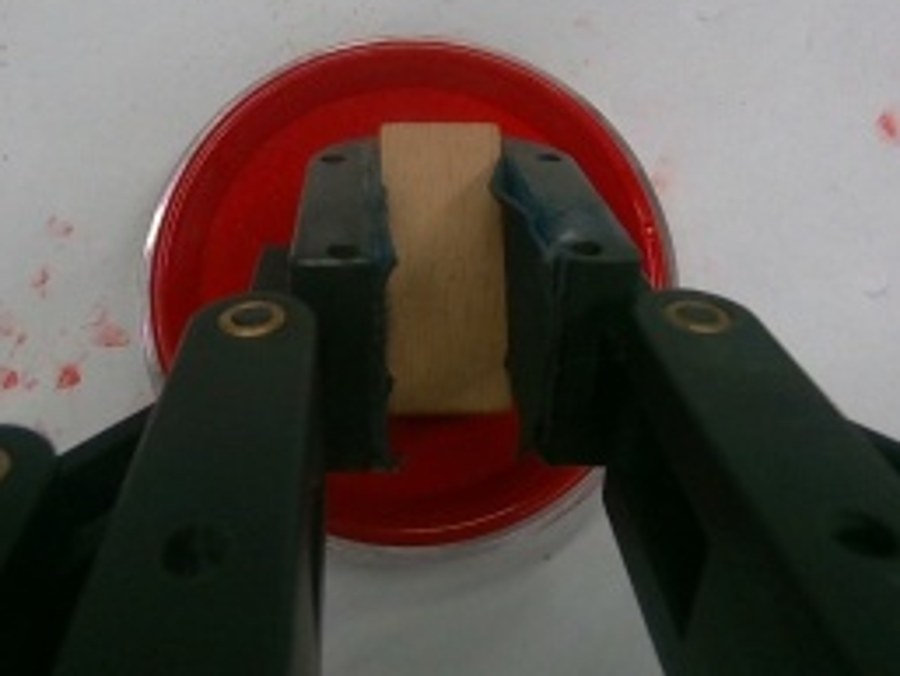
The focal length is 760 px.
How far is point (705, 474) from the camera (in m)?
0.062
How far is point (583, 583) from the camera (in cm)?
11.4
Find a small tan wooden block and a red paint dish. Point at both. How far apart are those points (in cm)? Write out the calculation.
Small tan wooden block: pixel (442, 292), depth ≈ 9.9 cm
Red paint dish: pixel (464, 492), depth ≈ 10.5 cm
Gap across the image ≈ 2.8 cm
Depth gap = 10.5 - 9.9 = 0.6 cm
Total distance = √(gap across the image² + depth gap²) = √(2.8² + 0.6²) = 2.9 cm
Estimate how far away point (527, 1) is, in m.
0.136
